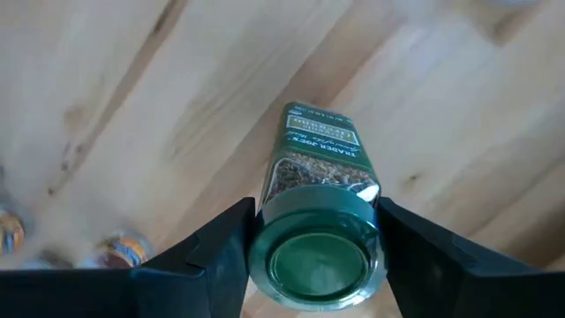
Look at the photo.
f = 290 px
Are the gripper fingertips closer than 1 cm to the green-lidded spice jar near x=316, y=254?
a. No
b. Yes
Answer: a
